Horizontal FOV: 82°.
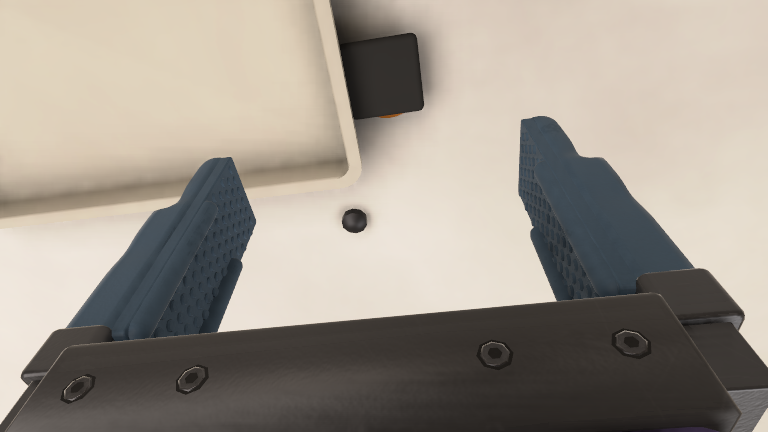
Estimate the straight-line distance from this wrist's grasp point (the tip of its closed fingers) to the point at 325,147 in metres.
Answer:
0.104

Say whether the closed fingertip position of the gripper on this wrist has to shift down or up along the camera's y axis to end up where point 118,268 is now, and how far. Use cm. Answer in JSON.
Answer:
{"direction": "down", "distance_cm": 2.7}

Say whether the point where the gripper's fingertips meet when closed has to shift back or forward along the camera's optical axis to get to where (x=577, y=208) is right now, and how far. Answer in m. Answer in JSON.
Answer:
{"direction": "back", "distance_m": 0.053}

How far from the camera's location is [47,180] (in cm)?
26.3

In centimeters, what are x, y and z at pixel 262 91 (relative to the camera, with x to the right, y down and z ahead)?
(-6.3, -6.5, 23.0)

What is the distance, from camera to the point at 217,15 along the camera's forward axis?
0.209m

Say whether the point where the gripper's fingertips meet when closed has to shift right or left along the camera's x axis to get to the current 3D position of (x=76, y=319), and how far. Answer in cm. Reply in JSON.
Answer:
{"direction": "left", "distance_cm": 6.2}

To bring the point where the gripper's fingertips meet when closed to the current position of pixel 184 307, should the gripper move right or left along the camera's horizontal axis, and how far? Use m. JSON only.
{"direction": "left", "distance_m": 0.048}

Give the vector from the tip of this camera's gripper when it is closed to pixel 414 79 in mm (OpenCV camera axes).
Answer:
(17, -51, 61)

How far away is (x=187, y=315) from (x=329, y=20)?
0.136 m

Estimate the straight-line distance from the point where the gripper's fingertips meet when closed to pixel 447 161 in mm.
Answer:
113

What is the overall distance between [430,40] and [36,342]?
0.383 meters

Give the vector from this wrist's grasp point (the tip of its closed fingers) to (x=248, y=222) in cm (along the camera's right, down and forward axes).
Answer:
(-4.5, 1.7, 0.2)

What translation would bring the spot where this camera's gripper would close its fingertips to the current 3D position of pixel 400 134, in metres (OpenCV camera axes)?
(0.011, -0.031, 0.095)

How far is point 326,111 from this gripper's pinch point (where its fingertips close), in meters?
0.097

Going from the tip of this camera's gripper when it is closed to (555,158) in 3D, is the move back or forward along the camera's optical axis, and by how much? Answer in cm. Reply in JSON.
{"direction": "back", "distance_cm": 3.5}

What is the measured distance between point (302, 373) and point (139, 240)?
7.5cm

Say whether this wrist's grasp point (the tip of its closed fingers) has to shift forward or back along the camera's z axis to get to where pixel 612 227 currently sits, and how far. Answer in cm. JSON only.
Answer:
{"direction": "back", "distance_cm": 6.2}

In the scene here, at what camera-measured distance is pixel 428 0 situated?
20.8 cm

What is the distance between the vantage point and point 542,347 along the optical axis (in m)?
0.060
